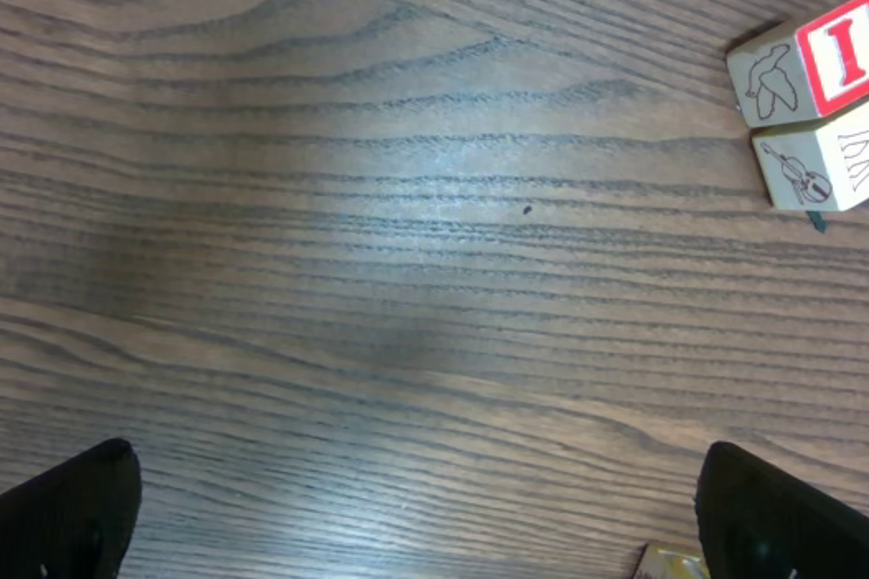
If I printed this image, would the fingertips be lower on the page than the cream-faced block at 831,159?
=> yes
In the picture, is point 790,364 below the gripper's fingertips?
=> no
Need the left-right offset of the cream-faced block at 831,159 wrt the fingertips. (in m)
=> right: 0.141
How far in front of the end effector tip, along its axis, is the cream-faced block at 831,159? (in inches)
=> 4.2
